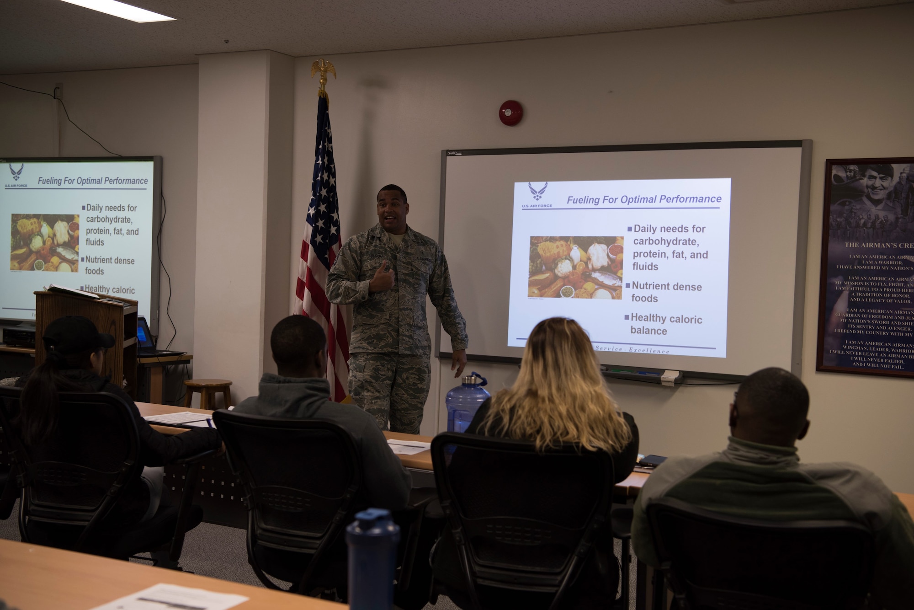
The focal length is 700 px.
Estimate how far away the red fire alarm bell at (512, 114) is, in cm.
444.1
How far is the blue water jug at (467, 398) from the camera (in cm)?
413.3
